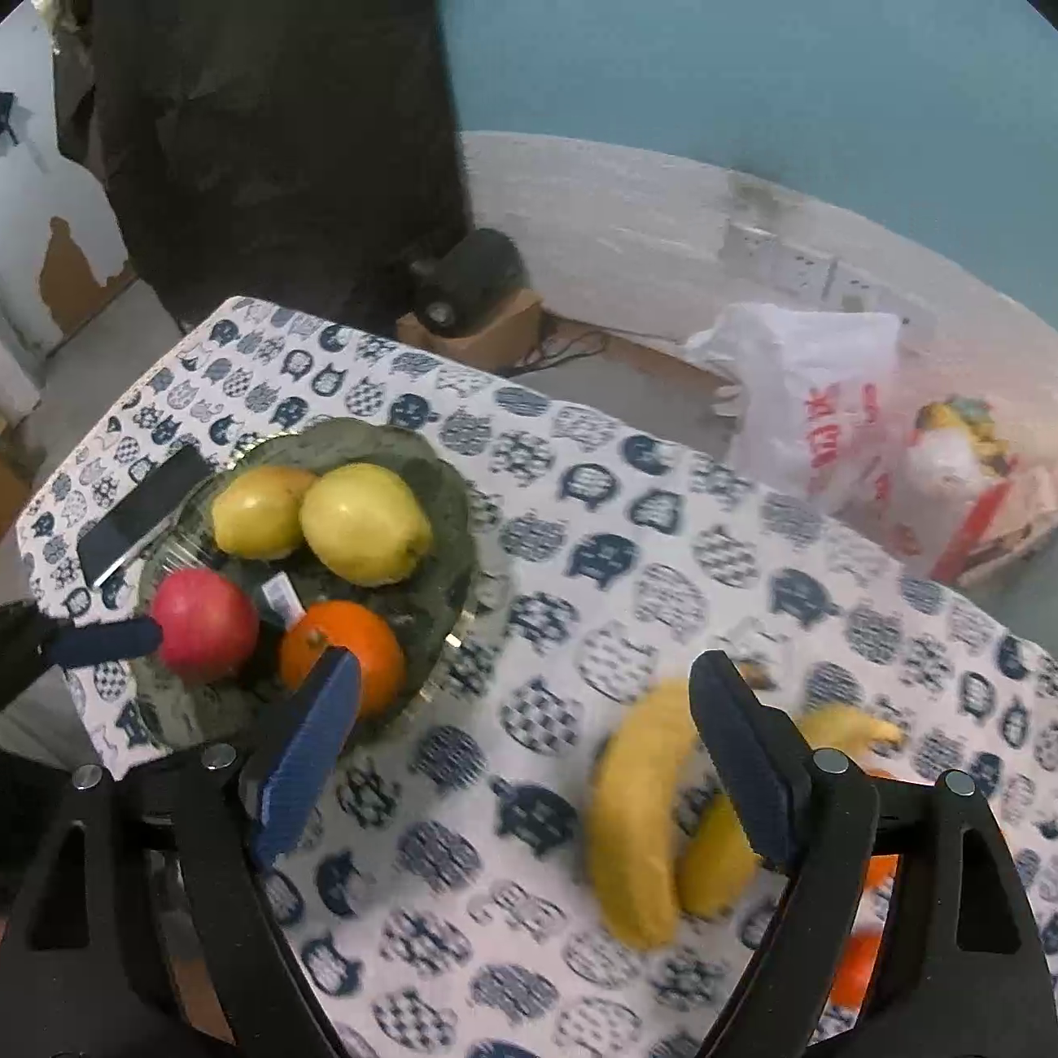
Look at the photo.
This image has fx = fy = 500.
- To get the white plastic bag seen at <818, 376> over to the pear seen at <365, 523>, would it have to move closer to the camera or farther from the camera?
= closer
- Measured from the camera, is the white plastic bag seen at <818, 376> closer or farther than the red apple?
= farther
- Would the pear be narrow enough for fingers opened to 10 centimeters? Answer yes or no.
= yes
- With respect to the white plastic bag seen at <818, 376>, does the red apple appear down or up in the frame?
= down
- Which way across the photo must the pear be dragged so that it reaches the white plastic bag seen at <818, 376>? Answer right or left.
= right
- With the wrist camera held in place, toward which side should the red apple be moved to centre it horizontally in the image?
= right
